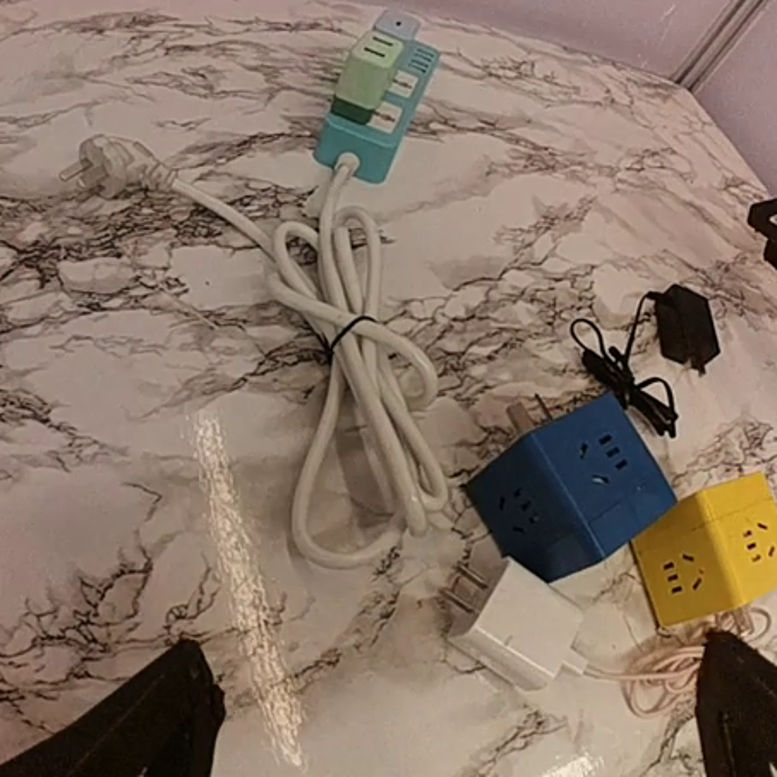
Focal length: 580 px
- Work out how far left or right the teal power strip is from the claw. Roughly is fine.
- Looks like 46 millimetres left.
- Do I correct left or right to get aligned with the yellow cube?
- The yellow cube? right.
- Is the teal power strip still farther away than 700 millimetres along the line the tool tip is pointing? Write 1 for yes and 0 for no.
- 0
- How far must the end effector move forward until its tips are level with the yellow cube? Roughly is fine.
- The yellow cube: 120 millimetres.
